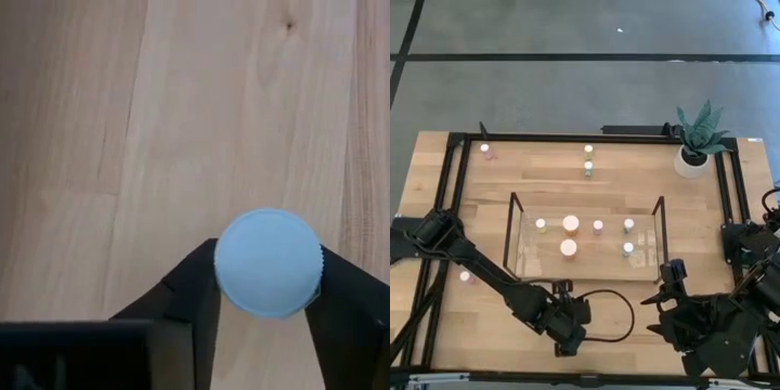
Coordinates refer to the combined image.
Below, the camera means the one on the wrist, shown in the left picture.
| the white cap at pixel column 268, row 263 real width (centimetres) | 2.6 |
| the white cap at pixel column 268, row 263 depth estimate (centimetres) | 8.7 |
